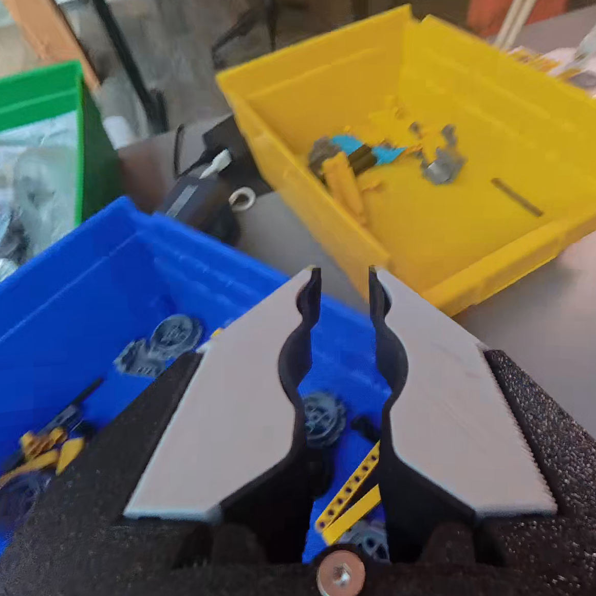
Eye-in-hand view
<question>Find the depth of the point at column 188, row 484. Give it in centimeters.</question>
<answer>6.9 centimeters.</answer>
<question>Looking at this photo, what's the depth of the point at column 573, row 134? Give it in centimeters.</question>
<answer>30.3 centimeters.</answer>
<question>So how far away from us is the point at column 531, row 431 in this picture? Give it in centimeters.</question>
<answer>7.0 centimeters.</answer>
